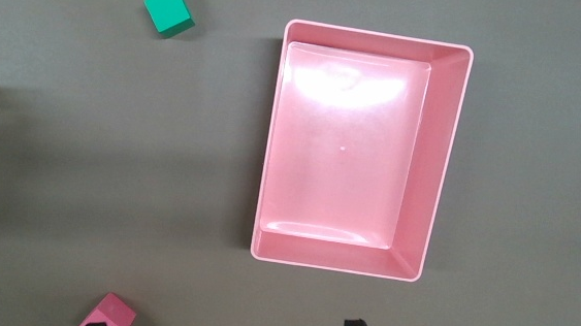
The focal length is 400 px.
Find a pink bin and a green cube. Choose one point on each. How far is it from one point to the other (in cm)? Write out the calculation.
Pink bin: at (368, 101), depth ≈ 60.7 cm
Green cube: at (166, 6), depth ≈ 54.1 cm
Gap across the image ≈ 31.6 cm
Depth gap = 60.7 - 54.1 = 6.6 cm
Straight-line distance = sqrt(gap across the image^2 + depth gap^2) = sqrt(31.6^2 + 6.6^2) = 32.3 cm
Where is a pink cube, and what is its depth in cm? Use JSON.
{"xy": [111, 311], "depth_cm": 64.6}
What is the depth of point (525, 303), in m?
0.67
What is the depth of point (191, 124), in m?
0.62
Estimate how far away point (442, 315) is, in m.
0.68
